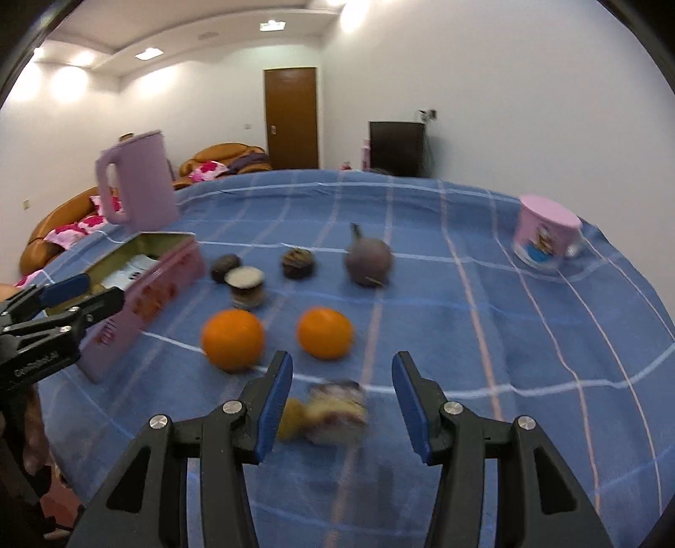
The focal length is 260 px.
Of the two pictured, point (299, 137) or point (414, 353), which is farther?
point (299, 137)

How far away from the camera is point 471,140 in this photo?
111.5 centimetres

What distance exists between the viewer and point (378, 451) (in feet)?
0.41

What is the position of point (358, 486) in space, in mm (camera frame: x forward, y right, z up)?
(107, 10, -103)

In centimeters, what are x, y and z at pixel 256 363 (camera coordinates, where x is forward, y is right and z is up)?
(17.7, -6.1, -5.4)

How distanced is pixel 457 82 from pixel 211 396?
170.5cm

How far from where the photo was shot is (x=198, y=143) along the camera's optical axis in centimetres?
325.5

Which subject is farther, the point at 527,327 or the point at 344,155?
the point at 344,155

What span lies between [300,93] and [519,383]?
472.6 centimetres

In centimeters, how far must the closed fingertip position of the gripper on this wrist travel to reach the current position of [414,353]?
7.6

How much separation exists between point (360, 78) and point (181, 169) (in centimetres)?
280.2

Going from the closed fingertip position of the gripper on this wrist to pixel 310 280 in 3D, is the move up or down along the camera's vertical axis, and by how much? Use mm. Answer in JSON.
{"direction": "up", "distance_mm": 46}

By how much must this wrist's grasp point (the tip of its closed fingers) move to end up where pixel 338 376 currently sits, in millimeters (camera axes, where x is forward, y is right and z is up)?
(41, -3, -22)

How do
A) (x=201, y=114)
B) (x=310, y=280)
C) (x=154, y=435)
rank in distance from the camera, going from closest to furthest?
(x=154, y=435) → (x=310, y=280) → (x=201, y=114)

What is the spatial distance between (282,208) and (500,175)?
3.700ft

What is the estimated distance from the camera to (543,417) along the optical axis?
0.12 meters

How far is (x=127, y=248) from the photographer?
11.21 inches

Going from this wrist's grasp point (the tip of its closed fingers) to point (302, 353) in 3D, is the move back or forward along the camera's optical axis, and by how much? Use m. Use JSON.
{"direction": "forward", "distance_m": 0.058}

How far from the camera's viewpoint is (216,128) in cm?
323.6

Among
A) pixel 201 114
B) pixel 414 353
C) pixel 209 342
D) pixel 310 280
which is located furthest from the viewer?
pixel 201 114

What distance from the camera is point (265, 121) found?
3479 millimetres

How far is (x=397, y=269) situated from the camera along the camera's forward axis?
0.28 meters

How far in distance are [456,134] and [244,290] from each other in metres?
1.55

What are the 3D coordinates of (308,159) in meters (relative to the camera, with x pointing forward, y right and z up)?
(4.122, -0.561, 2.296)

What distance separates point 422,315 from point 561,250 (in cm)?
24.9

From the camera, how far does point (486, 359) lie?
0.17 m

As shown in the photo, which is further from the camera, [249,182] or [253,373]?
[249,182]
